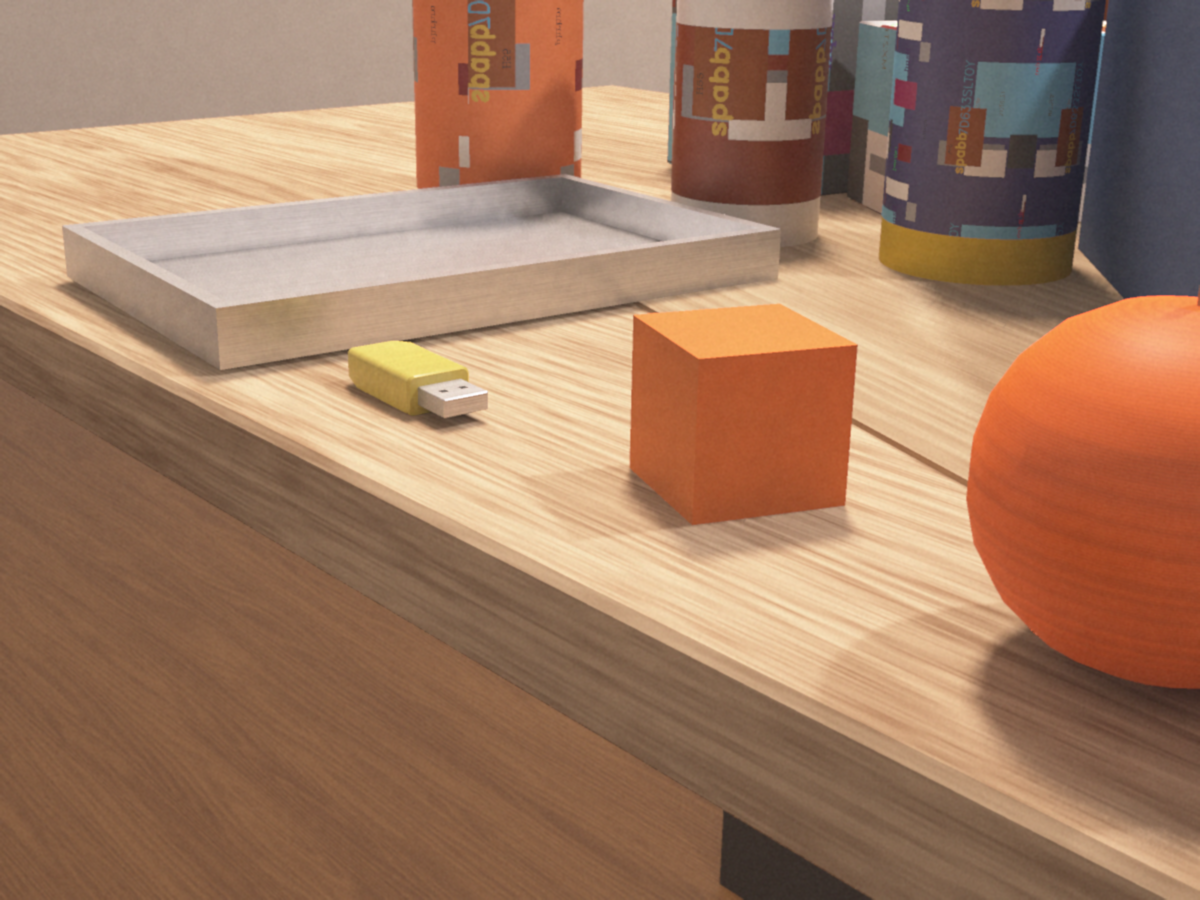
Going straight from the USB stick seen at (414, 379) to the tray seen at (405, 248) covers 16.4 centimeters.
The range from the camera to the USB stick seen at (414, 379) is 35.3 centimeters.
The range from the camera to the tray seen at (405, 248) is 50.7 centimeters.
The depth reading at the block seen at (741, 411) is 29.2 centimeters.
